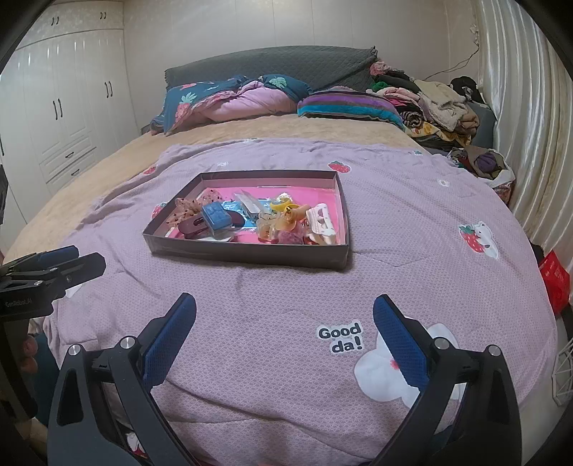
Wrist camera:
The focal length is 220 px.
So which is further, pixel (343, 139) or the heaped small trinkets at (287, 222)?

pixel (343, 139)

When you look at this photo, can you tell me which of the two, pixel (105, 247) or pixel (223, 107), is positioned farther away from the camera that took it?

pixel (223, 107)

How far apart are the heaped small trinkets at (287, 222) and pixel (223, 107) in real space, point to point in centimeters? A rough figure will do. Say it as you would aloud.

one hundred twenty-four centimetres

